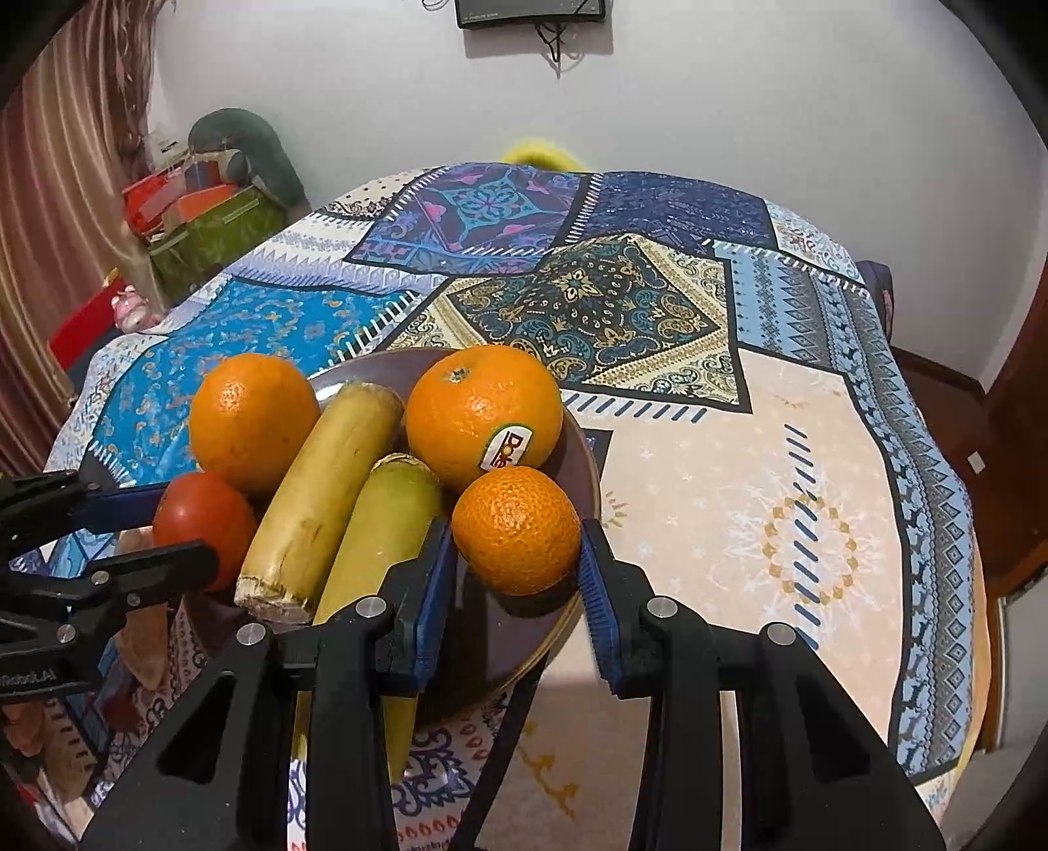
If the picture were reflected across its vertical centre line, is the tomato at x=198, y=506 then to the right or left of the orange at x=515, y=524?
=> right
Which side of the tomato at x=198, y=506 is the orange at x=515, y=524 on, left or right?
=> right
